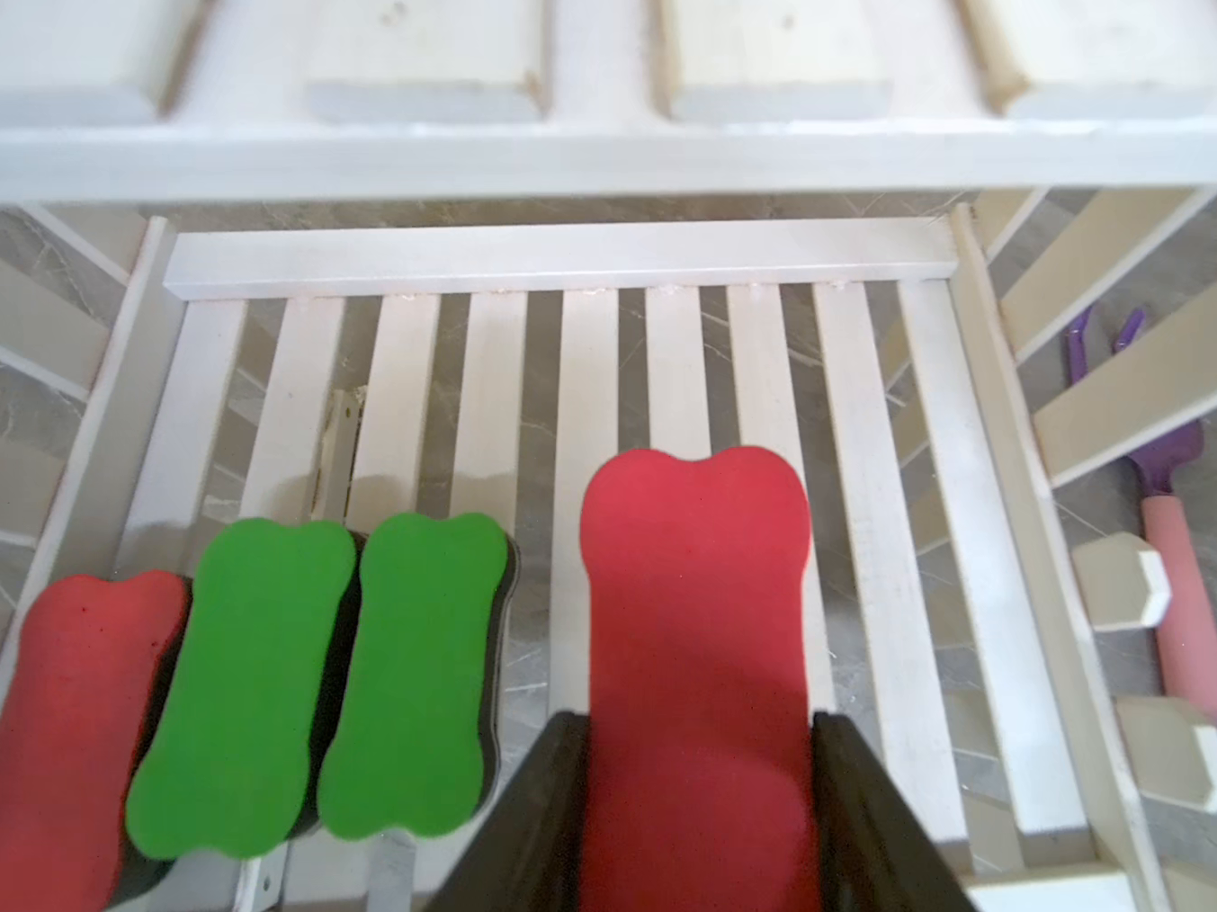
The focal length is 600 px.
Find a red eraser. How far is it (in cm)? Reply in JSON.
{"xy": [29, 866], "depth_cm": 12.9}
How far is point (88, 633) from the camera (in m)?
0.146
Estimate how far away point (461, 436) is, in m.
0.192
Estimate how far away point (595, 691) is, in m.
0.087
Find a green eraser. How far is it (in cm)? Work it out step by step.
Pixel: (412, 762)
Edges: (349, 670), (496, 683)
Apparent size = sqrt((496 - 349)**2 + (683 - 670)**2) = 148 px
Real size ~ 3.6 cm
Distance from the camera = focal length * real size / apparent size = 600 * 3.6 / 148 = 14.6 cm
